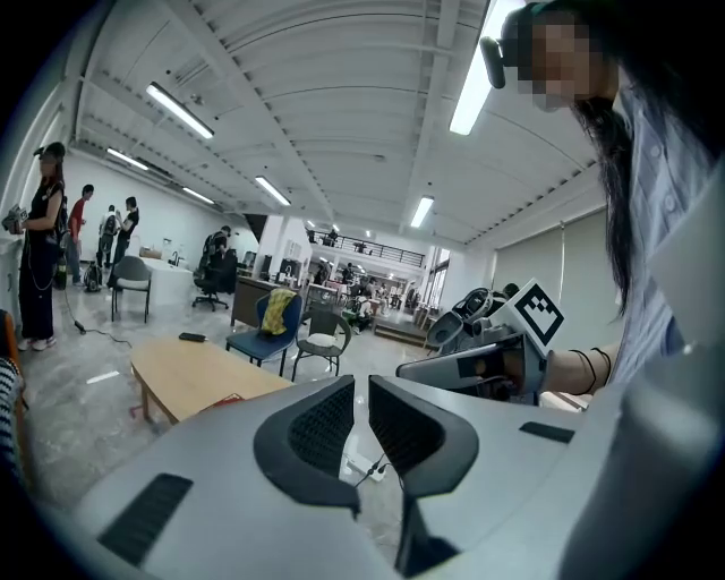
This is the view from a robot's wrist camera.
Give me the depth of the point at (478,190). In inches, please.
approximately 80.3 in
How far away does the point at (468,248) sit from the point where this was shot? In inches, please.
approximately 145.1 in
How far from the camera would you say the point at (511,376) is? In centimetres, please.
approximately 12.7 cm
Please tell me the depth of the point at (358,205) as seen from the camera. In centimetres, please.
approximately 355.1 cm
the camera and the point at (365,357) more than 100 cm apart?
yes
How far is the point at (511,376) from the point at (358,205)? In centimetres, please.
approximately 399.6 cm
